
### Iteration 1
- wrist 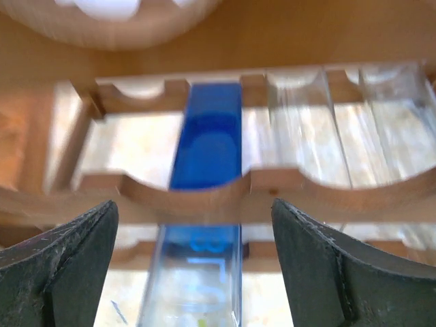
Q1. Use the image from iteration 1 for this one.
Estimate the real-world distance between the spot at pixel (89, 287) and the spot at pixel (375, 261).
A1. Roughly 96 mm

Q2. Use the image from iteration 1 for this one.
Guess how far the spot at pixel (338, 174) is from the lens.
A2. Roughly 323 mm


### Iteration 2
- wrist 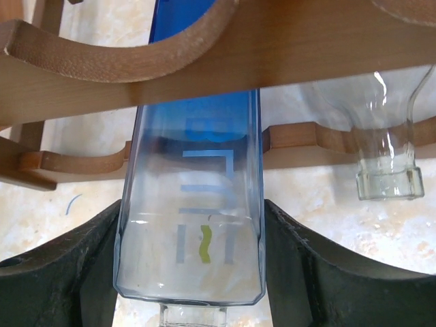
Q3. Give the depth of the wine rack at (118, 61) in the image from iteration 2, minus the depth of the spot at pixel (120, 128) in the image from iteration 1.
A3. -290 mm


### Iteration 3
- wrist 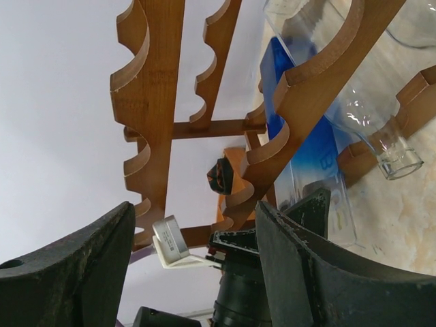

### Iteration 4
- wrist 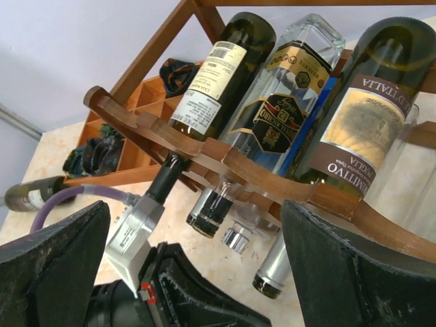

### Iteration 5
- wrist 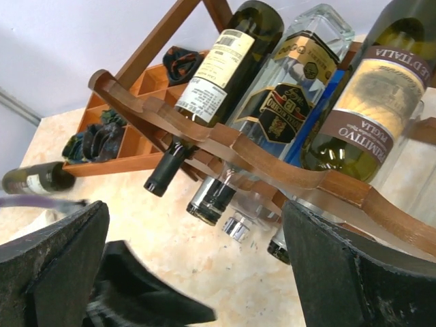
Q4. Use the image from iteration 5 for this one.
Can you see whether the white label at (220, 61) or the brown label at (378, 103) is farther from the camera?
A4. The white label


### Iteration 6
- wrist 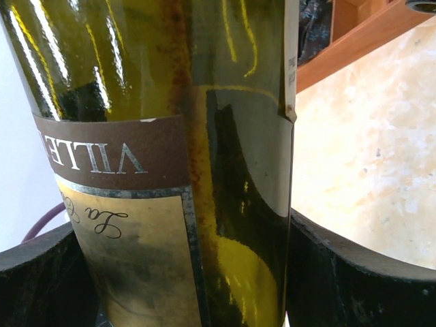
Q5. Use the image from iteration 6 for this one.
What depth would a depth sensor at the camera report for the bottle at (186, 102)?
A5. Roughly 63 mm

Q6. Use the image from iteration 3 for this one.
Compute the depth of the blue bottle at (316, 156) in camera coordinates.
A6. Roughly 327 mm

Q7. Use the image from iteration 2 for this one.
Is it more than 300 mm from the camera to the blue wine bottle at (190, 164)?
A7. No

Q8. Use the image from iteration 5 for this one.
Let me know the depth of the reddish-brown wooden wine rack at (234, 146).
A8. Roughly 223 mm

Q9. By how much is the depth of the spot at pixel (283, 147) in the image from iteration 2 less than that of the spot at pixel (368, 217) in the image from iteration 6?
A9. 184 mm

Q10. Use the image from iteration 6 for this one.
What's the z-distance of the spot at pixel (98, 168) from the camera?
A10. Roughly 68 mm

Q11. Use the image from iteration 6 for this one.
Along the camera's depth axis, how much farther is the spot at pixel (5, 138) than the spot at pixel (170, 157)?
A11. Roughly 594 mm

